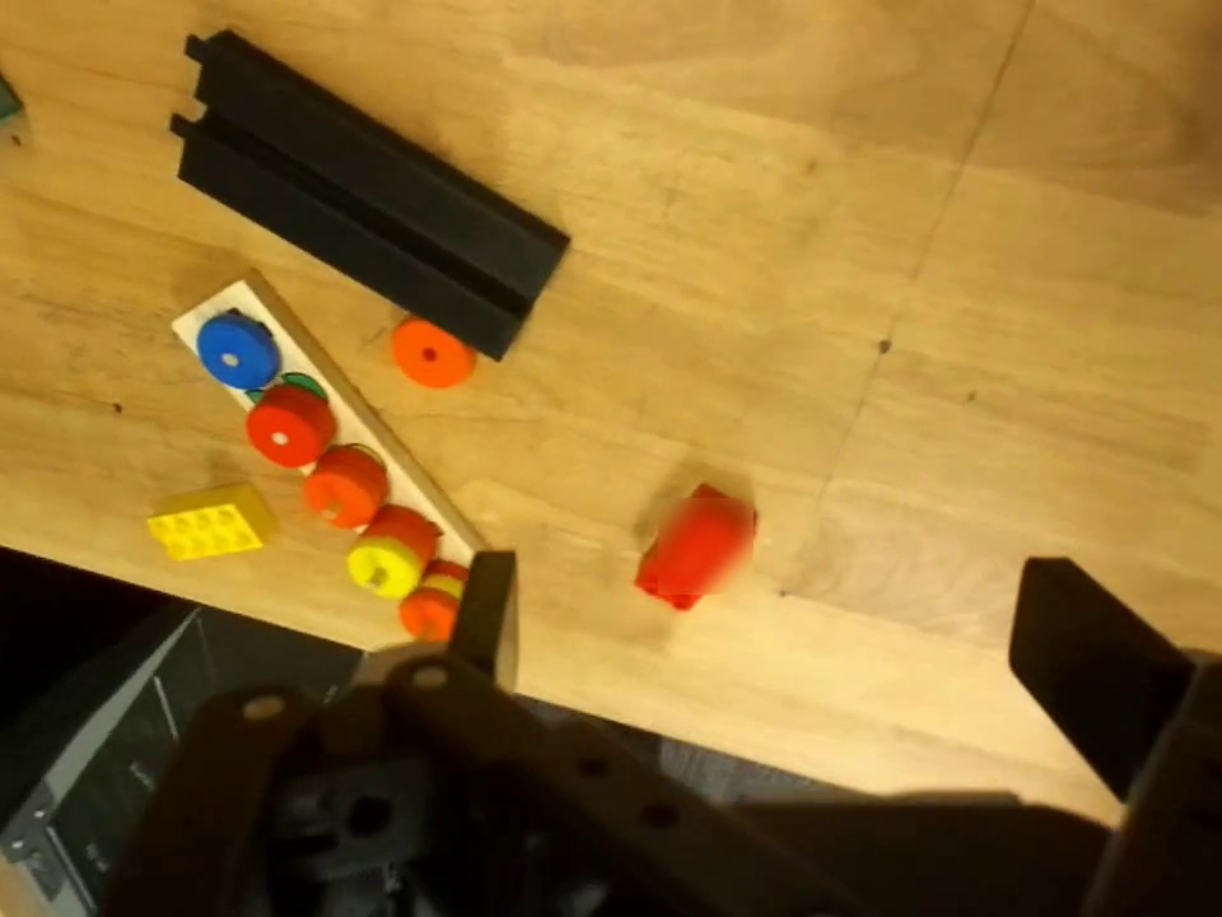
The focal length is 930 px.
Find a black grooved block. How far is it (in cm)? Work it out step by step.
Pixel: (374, 205)
Opposite edges: (194, 98), (534, 304)
Size in pixels = sqrt((534 - 194)^2 + (304 - 98)^2) = 398 px
Physical size ≈ 15.1 cm
Depth = focal length * physical size / size in pixels = 930 * 15.1 / 398 = 35.3 cm
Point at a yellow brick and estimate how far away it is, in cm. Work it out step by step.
Pixel: (213, 521)
Opposite edges: (151, 533), (270, 513)
Size in pixels = sqrt((270 - 151)^2 + (533 - 513)^2) = 121 px
Physical size ≈ 6.9 cm
Depth = focal length * physical size / size in pixels = 930 * 6.9 / 121 = 53.0 cm
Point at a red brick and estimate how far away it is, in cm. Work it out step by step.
Pixel: (699, 547)
Opposite edges: (662, 601), (735, 496)
Size in pixels = sqrt((735 - 662)^2 + (601 - 496)^2) = 128 px
Physical size ≈ 6.4 cm
Depth = focal length * physical size / size in pixels = 930 * 6.4 / 128 = 46.5 cm
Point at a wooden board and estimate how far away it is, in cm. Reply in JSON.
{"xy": [405, 488], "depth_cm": 47.1}
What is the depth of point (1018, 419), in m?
0.38
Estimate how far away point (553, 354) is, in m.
0.41
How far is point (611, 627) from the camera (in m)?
0.52
